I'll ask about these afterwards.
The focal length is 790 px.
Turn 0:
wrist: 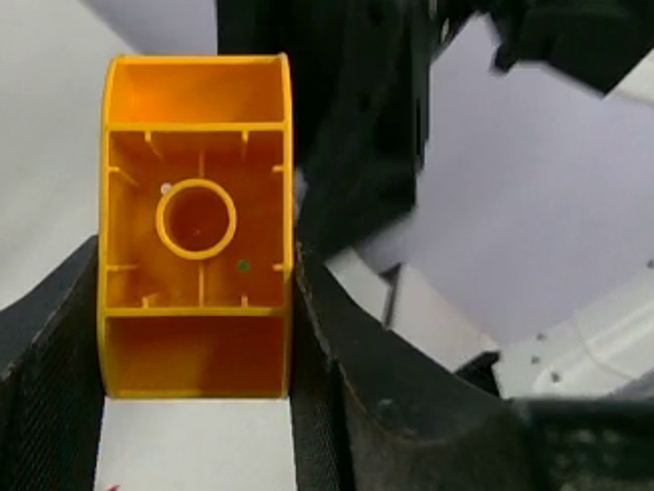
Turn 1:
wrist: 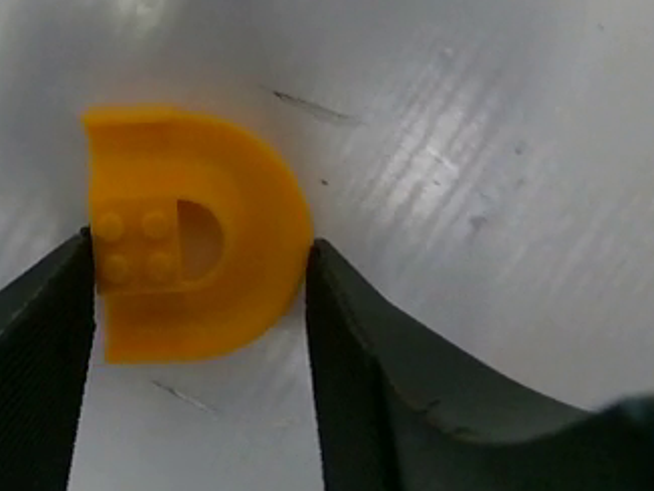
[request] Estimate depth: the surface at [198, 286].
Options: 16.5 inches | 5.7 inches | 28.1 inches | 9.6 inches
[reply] 5.7 inches
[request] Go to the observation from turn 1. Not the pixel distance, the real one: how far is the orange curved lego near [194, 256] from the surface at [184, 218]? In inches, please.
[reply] 0.3 inches
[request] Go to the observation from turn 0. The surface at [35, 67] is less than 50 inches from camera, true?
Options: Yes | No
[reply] Yes
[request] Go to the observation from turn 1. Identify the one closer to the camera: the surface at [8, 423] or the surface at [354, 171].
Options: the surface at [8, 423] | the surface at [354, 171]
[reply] the surface at [8, 423]
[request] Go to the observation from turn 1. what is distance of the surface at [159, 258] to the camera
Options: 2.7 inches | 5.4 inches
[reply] 5.4 inches
